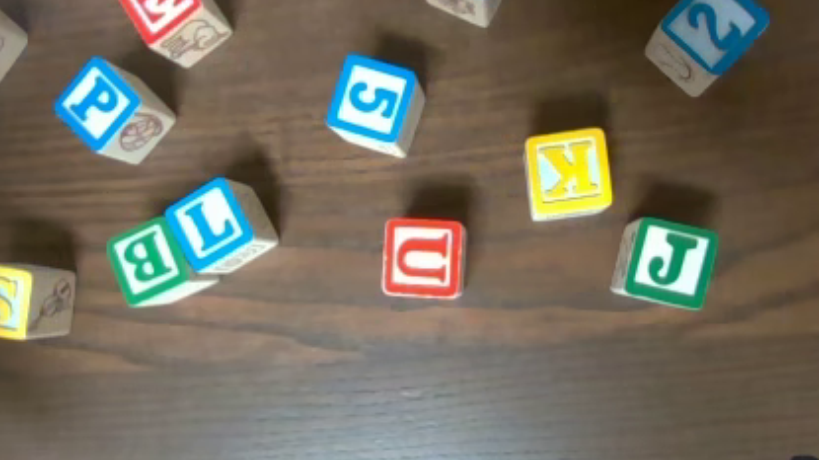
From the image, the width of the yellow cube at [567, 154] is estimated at 31 millimeters.
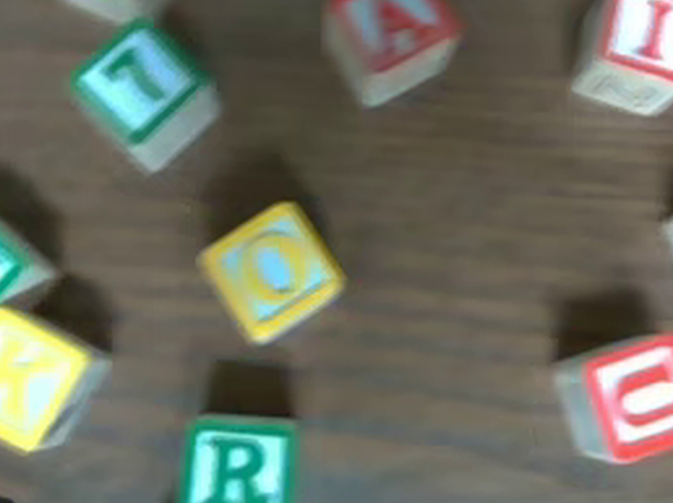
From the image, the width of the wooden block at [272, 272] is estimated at 31 millimeters.
